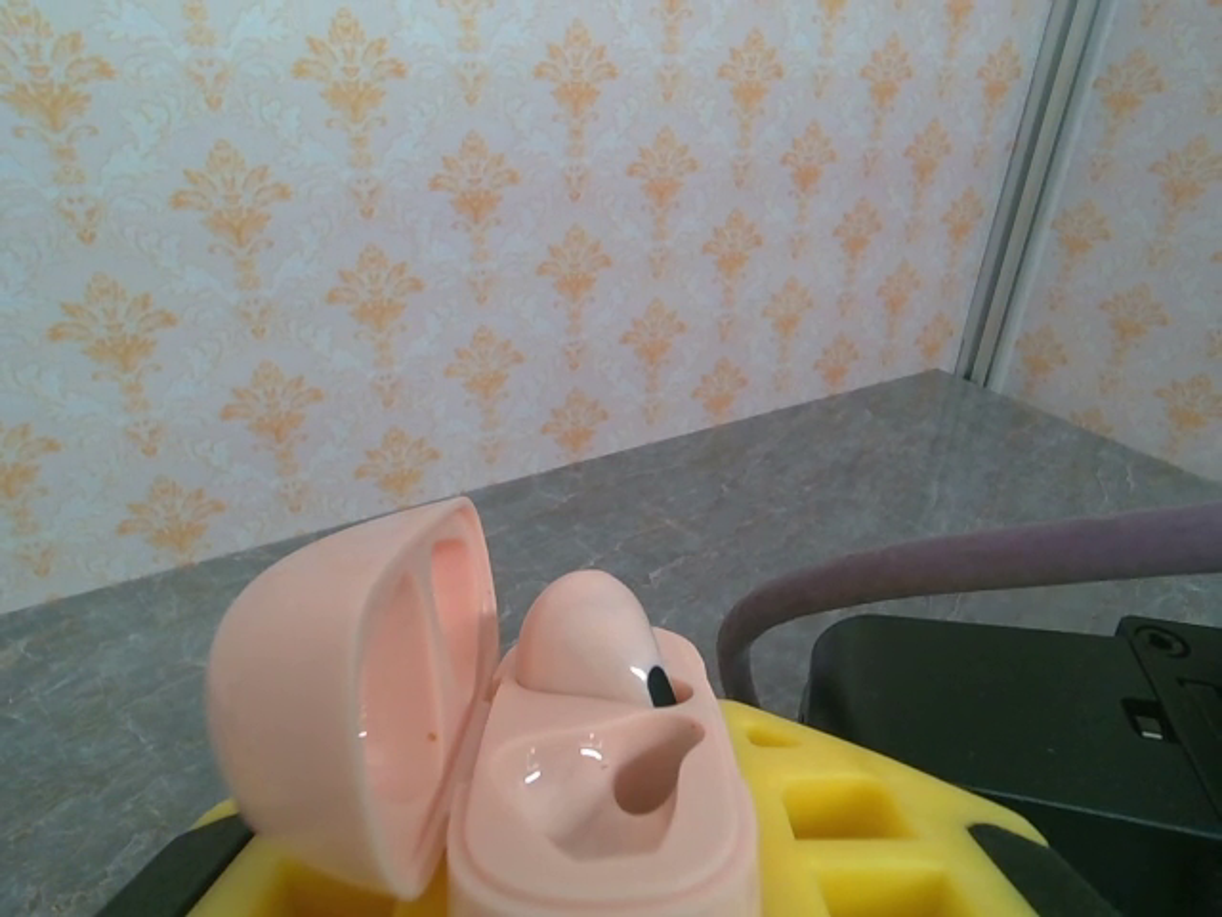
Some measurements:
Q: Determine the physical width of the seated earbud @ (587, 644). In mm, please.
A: ~15 millimeters
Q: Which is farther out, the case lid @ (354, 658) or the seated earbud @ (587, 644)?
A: The seated earbud
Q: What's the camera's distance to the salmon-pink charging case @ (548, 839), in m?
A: ~0.061 meters
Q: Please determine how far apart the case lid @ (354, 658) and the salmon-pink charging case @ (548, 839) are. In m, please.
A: ~0.022 meters
